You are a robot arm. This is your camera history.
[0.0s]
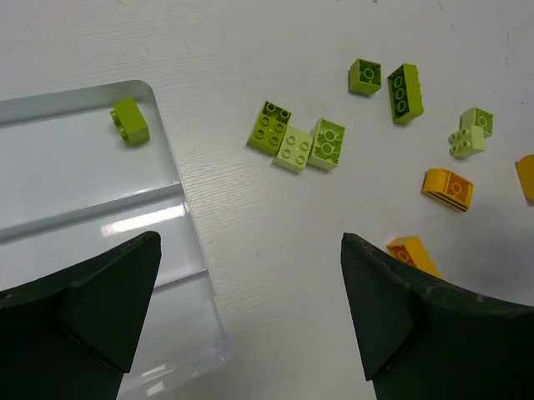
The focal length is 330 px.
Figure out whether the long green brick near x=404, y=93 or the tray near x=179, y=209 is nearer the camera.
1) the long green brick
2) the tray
2
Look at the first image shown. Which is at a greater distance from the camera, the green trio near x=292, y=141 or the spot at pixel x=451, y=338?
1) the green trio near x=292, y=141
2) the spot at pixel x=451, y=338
1
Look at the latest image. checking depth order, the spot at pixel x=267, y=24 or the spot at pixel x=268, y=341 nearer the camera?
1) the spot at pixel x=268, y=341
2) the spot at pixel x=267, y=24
1
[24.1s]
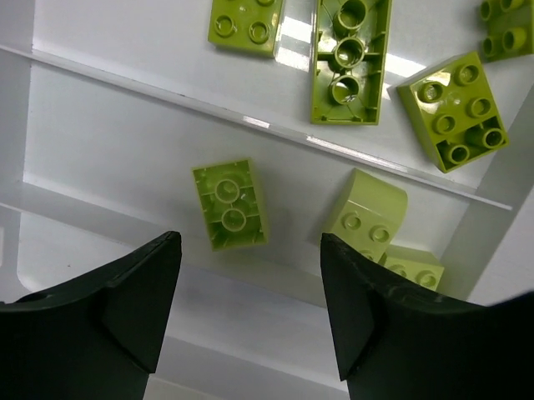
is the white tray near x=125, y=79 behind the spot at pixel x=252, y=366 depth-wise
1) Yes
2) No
2
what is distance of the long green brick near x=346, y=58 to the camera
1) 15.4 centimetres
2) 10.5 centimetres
1
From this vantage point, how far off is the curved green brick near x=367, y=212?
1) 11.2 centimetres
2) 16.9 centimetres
2
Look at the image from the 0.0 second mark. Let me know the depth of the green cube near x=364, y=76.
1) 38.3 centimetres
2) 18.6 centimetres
1
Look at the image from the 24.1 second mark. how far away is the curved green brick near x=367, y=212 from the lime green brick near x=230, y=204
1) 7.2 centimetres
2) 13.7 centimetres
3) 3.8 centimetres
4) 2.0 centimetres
1
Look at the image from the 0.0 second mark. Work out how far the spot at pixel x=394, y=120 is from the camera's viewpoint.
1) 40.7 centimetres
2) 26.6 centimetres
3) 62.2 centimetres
1
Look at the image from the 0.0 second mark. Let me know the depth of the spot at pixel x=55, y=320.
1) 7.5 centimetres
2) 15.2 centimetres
1
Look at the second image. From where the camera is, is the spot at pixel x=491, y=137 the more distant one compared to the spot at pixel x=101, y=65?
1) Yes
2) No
2
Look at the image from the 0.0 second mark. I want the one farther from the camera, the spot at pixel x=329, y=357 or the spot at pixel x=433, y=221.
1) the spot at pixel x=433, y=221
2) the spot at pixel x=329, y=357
1
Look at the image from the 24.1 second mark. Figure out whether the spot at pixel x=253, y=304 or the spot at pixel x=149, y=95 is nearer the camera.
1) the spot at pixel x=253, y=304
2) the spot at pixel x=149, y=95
2
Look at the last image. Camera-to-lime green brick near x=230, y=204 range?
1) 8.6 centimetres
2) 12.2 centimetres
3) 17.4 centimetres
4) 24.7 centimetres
3
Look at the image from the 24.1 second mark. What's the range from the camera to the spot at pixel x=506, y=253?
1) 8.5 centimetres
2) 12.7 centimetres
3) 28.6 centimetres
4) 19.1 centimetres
4
